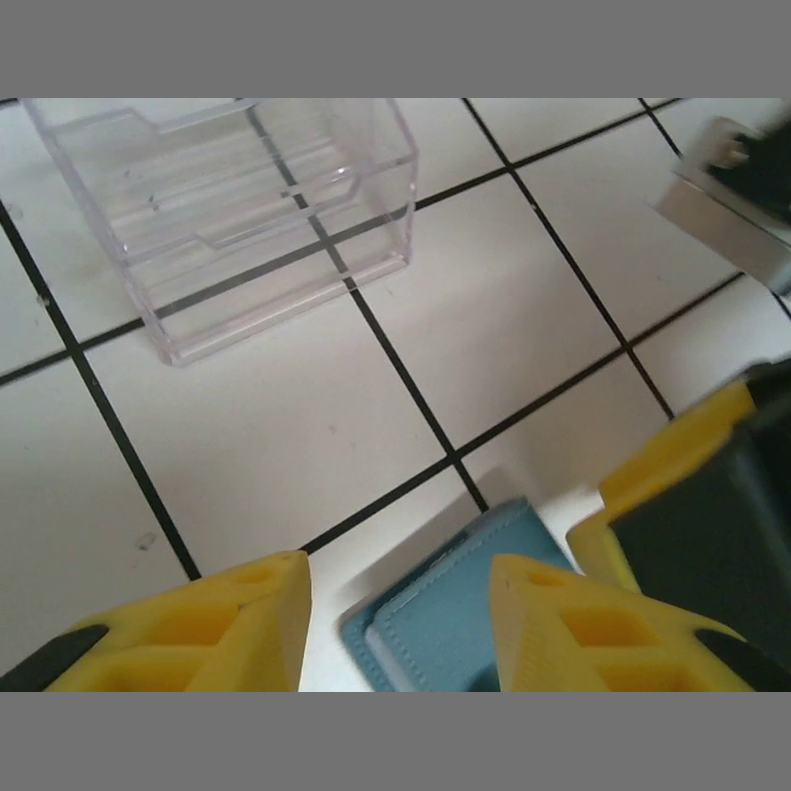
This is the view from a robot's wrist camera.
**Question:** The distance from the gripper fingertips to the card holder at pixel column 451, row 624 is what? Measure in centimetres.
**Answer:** 7.8 cm

